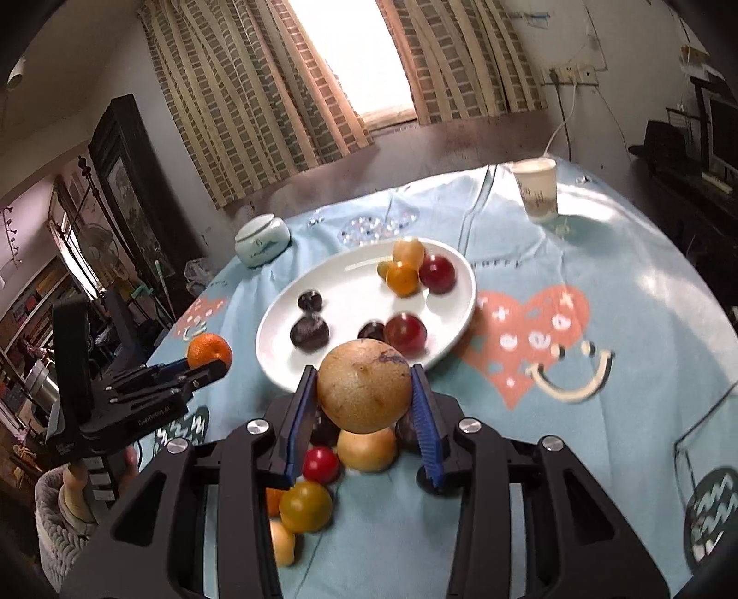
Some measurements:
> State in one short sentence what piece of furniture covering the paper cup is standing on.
The paper cup is standing on the light blue tablecloth.
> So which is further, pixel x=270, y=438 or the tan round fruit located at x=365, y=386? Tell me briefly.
I'd go with the tan round fruit located at x=365, y=386.
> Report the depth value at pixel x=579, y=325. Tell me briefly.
Close to 204 millimeters.
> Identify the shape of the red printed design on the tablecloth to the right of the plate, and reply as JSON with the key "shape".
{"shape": "heart"}
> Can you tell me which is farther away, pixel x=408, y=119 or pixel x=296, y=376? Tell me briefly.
Pixel x=408, y=119 sits farther back.
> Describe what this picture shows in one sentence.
A black gripper holds a round tan fruit-like object above a table with a light blue cloth, where more round fruit-like items lie on and around a white plate, while a second gripper at the left holds an orange one.
